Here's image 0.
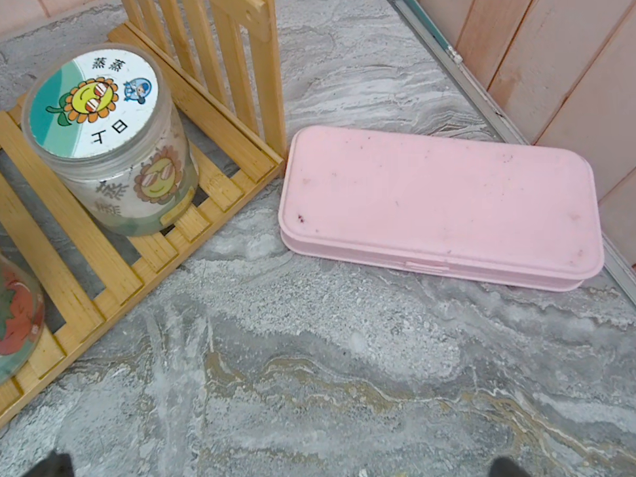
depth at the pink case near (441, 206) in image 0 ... 29.1 centimeters
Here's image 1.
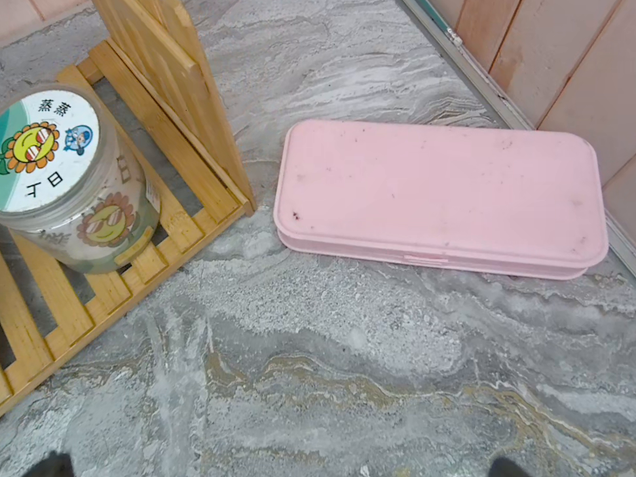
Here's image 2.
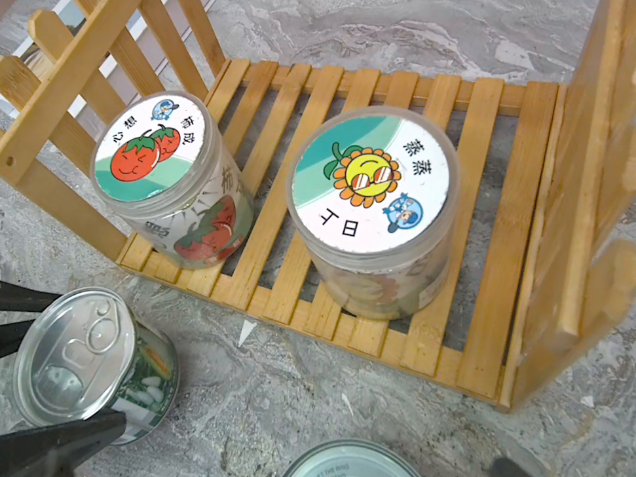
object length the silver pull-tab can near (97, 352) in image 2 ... 9.4 centimeters
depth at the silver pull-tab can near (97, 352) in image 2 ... 24.6 centimeters
